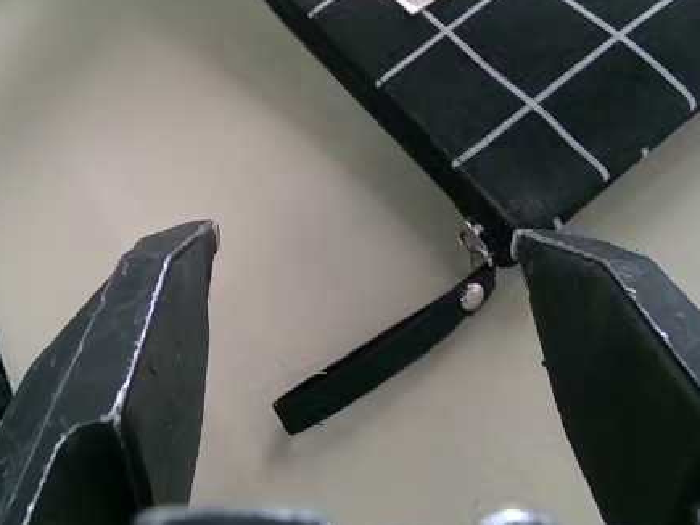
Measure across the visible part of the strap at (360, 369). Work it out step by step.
Real span ≈ 6.7 cm
Edge pixels: (282, 421), (492, 284)
Span in the image = √((492 - 282)² + (421 - 284)²) = 251 px
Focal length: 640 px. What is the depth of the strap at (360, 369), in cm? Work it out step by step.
Distance = focal length · real span / span in the image = 640 · 6.7 / 251 = 17.1 cm
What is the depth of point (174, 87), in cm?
24.9
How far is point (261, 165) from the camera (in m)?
0.218
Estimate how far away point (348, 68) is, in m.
0.209
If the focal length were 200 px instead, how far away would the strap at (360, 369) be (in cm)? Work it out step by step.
Distance = focal length · real span / span in the image = 200 · 6.7 / 251 = 5.3 cm
